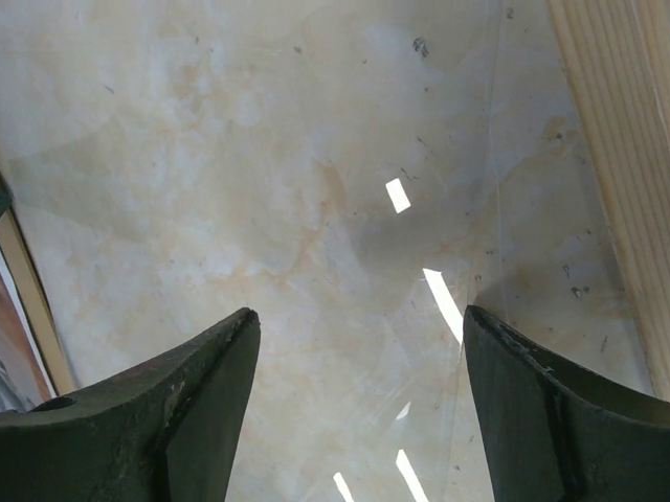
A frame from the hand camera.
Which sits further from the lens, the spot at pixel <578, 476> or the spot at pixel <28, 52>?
The spot at pixel <28, 52>, I'd say.
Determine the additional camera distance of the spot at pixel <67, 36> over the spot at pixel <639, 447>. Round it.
The spot at pixel <67, 36> is 7 inches farther back.
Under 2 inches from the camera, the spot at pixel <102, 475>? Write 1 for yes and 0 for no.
0
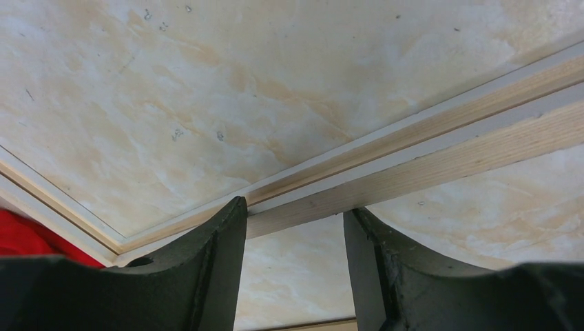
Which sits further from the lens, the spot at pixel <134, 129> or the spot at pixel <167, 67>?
The spot at pixel <134, 129>, I'd say.
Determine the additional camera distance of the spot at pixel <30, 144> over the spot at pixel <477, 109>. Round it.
The spot at pixel <30, 144> is 4 inches farther back.
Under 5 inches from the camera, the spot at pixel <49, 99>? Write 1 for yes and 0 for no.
0
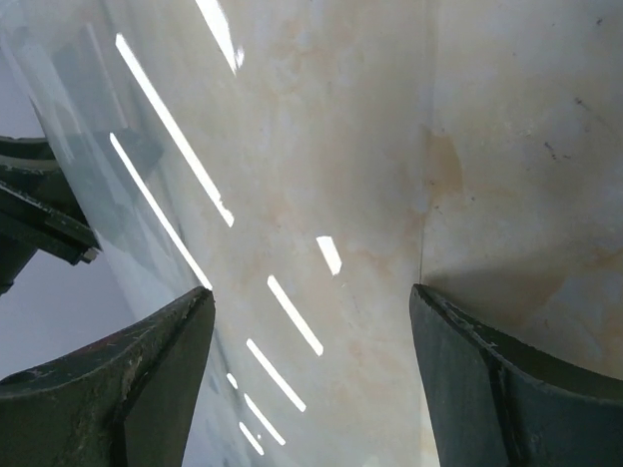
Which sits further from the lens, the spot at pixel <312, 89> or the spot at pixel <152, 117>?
The spot at pixel <152, 117>, I'd say.
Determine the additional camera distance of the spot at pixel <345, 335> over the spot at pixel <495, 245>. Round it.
The spot at pixel <345, 335> is 4 inches farther back.
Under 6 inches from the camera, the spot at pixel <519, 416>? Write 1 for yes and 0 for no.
1
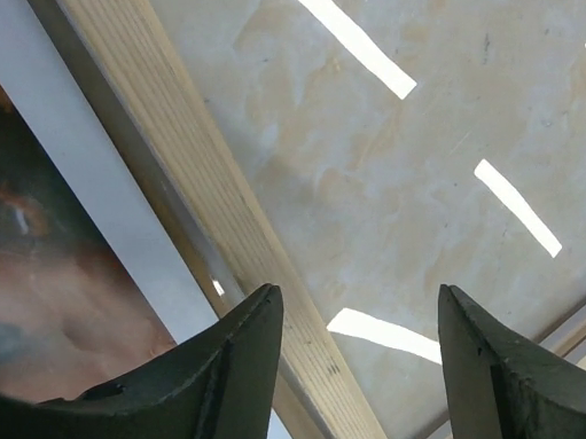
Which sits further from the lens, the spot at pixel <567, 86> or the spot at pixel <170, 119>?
The spot at pixel <567, 86>, I'd say.
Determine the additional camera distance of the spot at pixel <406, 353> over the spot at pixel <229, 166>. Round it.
The spot at pixel <406, 353> is 3 inches farther back.
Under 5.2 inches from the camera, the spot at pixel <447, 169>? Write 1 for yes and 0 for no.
0
